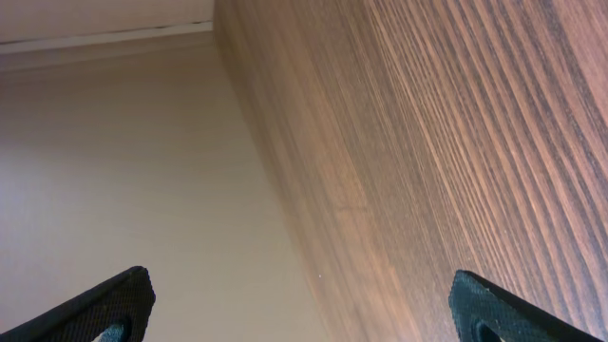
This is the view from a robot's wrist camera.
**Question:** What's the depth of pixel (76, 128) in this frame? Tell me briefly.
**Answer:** Measured from the camera, pixel (76, 128) is 59.9 cm away.

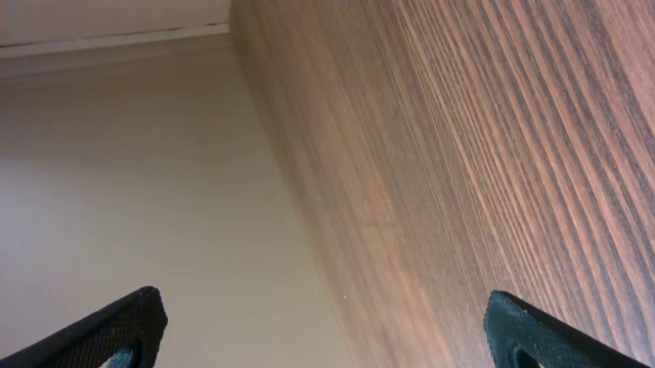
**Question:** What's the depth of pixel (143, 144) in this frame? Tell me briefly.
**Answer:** Measured from the camera, pixel (143, 144) is 63.0 cm away.

